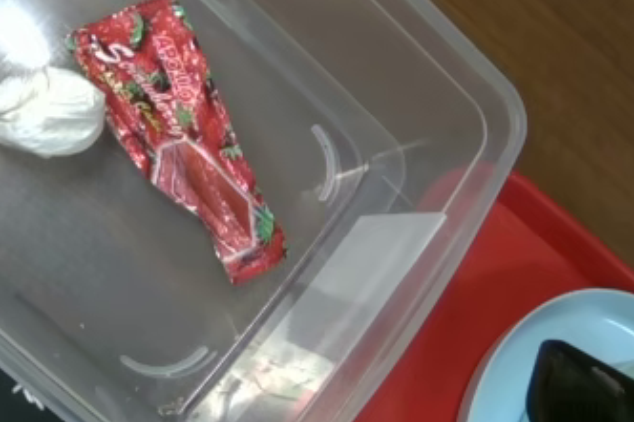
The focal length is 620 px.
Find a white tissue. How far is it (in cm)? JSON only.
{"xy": [12, 107], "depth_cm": 24.7}
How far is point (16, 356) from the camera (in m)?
0.16
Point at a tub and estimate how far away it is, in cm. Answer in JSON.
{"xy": [422, 58], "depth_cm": 24.2}
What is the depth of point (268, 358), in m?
0.26
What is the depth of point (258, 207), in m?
0.28
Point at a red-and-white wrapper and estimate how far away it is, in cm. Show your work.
Location: (184, 134)
Endpoints: (119, 12), (243, 281)
Size in the image = √((243 − 119)² + (281 − 12)²) = 296 px
Real size ≈ 13.6 cm
Distance = focal length × real size / size in the image = 620 × 13.6 / 296 = 28.5 cm
